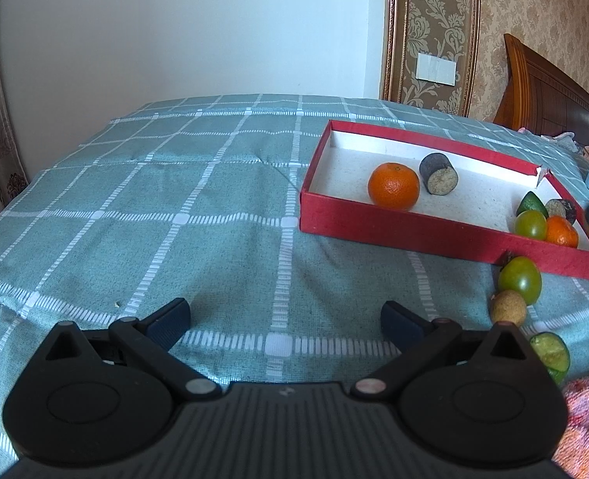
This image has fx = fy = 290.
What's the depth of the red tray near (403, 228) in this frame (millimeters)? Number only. 188
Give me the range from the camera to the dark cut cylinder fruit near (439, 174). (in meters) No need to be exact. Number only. 0.24
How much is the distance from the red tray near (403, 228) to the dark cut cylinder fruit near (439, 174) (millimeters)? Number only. 99
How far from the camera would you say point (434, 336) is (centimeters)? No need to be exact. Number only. 9
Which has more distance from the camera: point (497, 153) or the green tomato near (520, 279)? point (497, 153)
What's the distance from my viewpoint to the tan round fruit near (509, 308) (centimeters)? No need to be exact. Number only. 13
